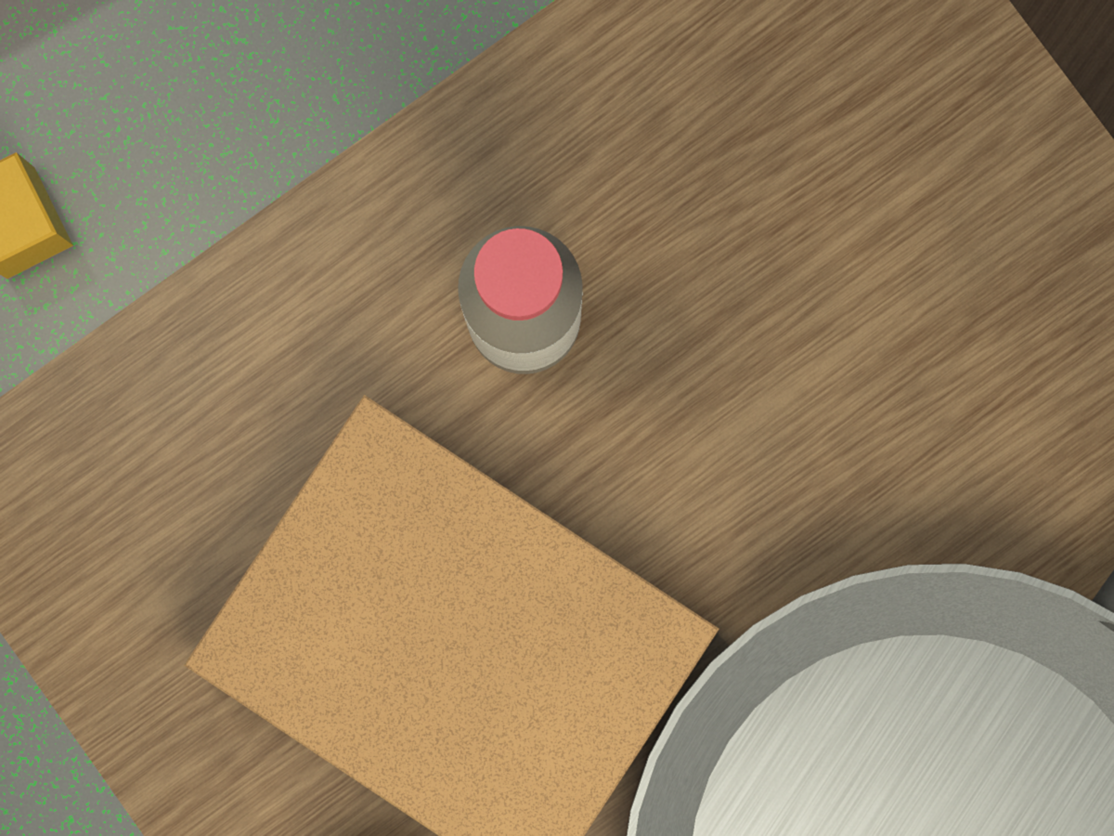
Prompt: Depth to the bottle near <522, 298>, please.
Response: 32.6 in

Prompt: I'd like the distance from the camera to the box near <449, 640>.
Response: 35.8 in

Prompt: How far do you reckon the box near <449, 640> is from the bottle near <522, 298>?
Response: 5.9 in

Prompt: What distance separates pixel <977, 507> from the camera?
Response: 37.7 in

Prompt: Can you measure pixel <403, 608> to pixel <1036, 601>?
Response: 9.4 in

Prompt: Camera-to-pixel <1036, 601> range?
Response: 36.1 in

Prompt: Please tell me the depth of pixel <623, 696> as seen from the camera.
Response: 35.8 in

